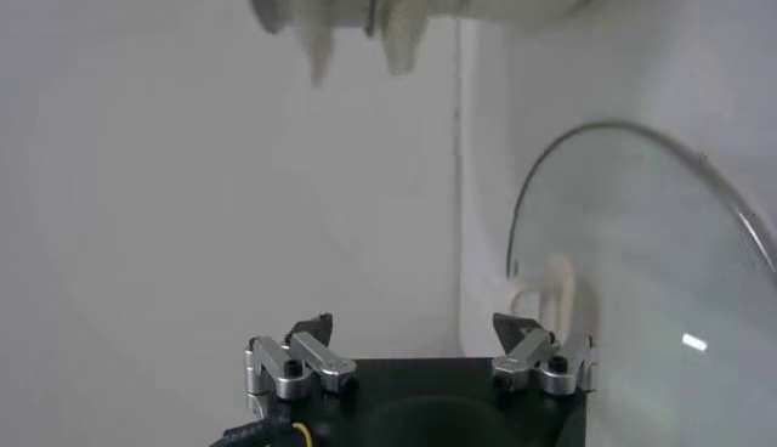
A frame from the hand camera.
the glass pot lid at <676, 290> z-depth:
0.211 meters
